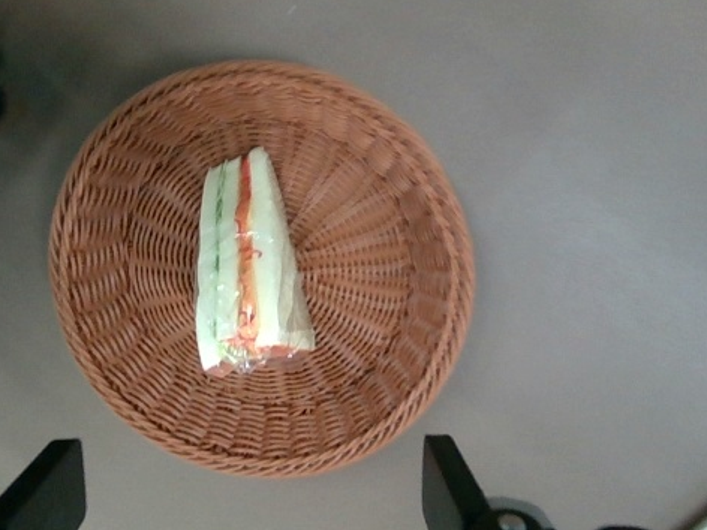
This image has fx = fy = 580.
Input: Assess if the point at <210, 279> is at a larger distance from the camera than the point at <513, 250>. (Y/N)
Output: N
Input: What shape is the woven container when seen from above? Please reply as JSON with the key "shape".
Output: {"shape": "round"}
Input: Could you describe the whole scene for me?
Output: A round, reddish-brown woven basket sits on a plain grey surface, seen from above. Inside it, left of the middle, lies a sandwich in clear wrapping, with white bread and red and green layers showing. Black gripper parts poke in at the bottom of the view.
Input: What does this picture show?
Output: It shows a wrapped sandwich lying in a round wicker basket on a grey surface, with parts of a black gripper at the bottom edge.
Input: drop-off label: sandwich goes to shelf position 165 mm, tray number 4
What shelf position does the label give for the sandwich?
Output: The label gives a shelf position of 165 mm.
